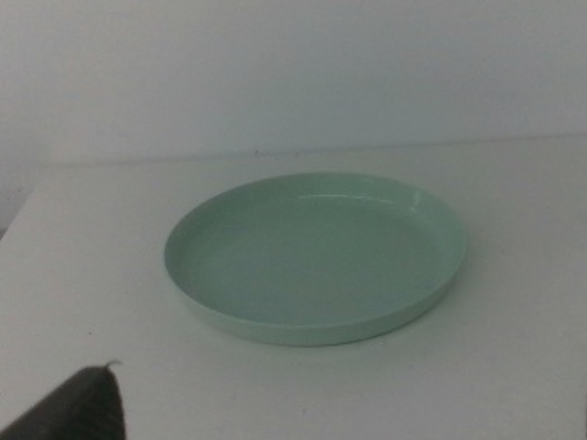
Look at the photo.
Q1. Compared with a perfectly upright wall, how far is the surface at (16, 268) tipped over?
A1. 90 deg.

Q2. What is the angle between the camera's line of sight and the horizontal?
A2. 28 deg.

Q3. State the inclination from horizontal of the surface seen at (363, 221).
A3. 2 deg.

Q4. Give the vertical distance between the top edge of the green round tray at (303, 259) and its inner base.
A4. 1.6 centimeters.

